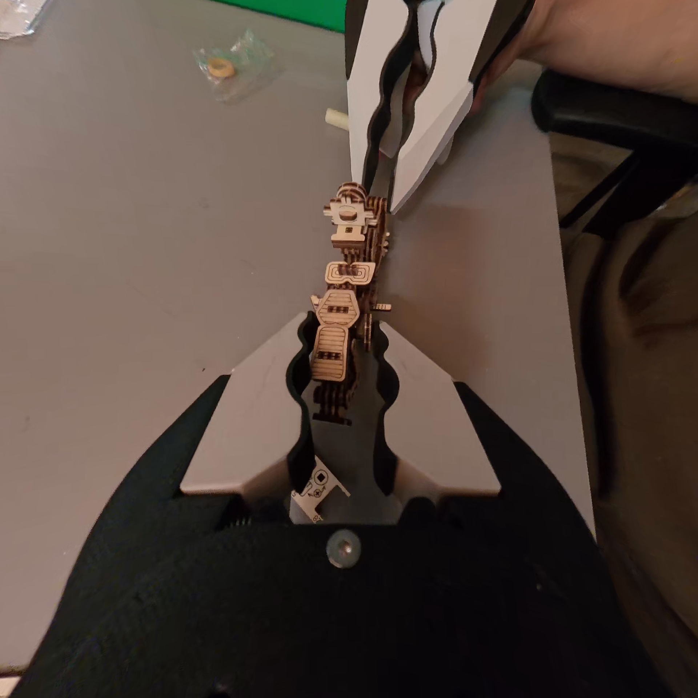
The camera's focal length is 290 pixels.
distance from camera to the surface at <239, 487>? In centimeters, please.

~6.3 centimeters.

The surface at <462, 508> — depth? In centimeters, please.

~6.0 centimeters.

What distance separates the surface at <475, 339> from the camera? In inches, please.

~7.4 inches.

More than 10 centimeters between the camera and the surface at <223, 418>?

No.

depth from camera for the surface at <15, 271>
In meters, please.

~0.170 meters.

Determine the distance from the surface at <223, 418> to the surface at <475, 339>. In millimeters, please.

~161 millimeters.

